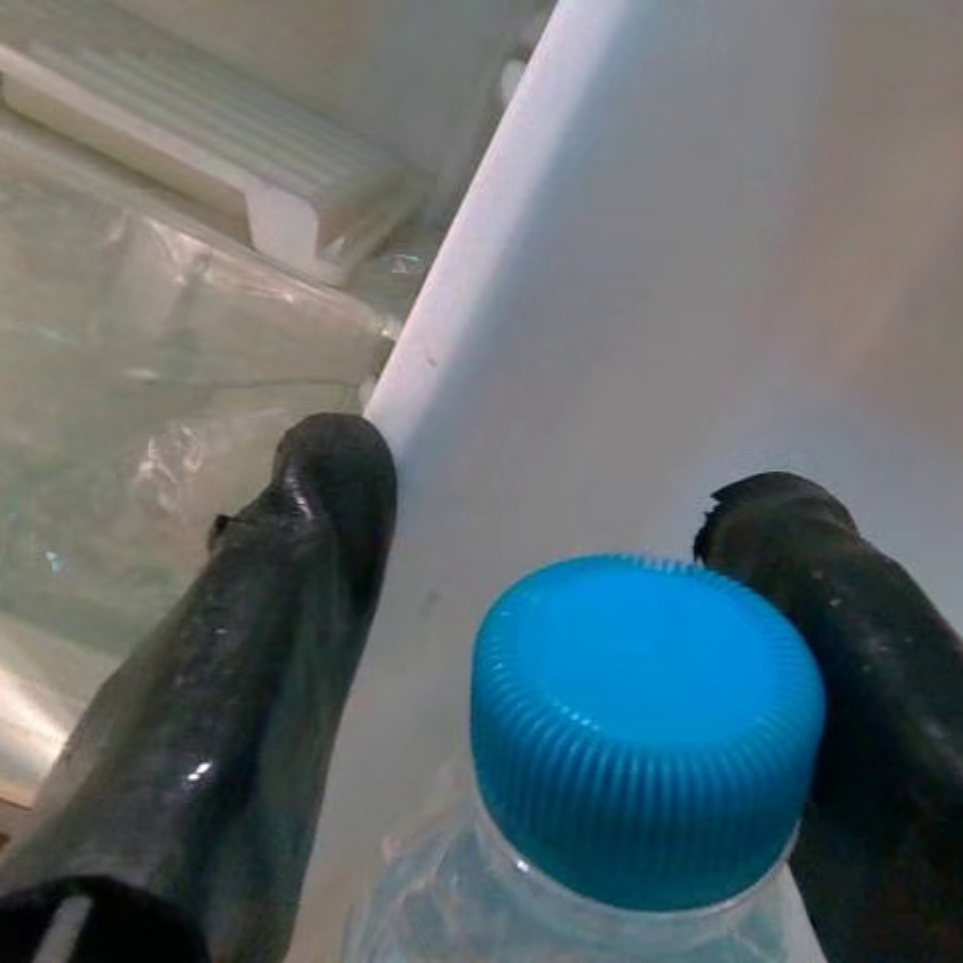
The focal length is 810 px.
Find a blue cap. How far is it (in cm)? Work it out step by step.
Location: (651, 703)
Edge pixels: (622, 905), (665, 563)
Size in pixels = sqrt((665 - 622)^2 + (905 - 563)^2) = 345 px
Actual size ≈ 2.8 cm
Depth = focal length * actual size / size in pixels = 810 * 2.8 / 345 = 6.6 cm
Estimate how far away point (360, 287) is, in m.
0.300
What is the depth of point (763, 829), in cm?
6.2
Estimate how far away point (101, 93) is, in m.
0.274
